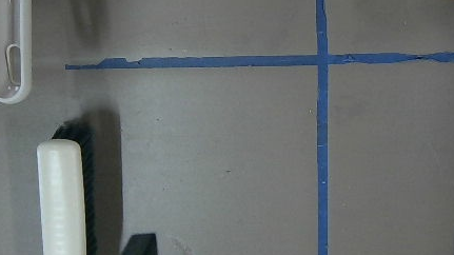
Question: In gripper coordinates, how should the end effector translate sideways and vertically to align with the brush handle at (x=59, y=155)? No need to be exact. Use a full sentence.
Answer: The alignment correction needed for the brush handle at (x=59, y=155) in the gripper frame is 19 cm left and 5 cm down.

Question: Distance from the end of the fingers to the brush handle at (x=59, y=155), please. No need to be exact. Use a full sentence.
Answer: From the fingertips, the distance to the brush handle at (x=59, y=155) comes to 33 cm.

